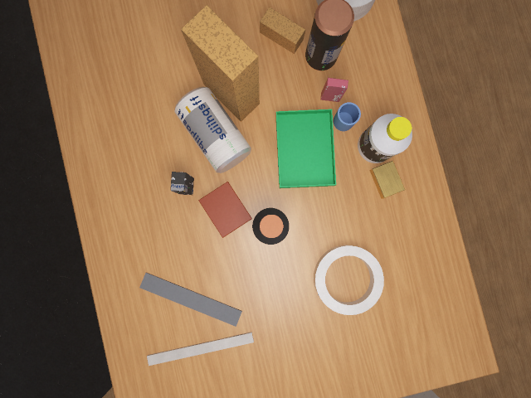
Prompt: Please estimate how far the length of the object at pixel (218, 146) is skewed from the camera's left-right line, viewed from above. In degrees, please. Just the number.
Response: 55

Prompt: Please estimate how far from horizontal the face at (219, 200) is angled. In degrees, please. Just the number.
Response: 0

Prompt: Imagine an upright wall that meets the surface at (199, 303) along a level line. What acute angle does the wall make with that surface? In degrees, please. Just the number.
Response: 90

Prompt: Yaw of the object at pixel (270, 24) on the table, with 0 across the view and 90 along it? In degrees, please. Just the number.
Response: 32

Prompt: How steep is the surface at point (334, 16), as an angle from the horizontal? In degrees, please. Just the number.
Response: 0

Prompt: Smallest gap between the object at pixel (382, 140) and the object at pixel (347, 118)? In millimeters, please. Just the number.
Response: 19

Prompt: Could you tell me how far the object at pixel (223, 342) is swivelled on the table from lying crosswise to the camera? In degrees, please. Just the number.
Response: 12

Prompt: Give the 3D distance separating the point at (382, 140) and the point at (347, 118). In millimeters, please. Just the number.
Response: 115

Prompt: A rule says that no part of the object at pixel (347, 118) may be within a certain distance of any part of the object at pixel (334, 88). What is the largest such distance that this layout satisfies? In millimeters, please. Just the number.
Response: 15

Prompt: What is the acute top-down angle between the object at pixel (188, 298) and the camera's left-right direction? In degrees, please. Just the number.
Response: 22

